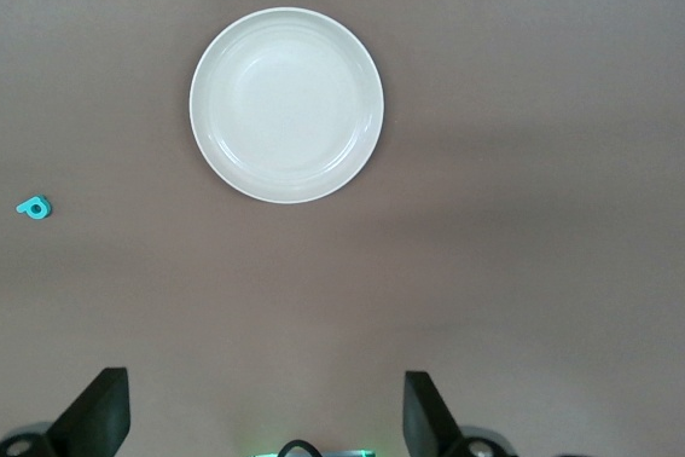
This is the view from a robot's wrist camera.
Am I right that the plate is wider than 8 centimetres? yes
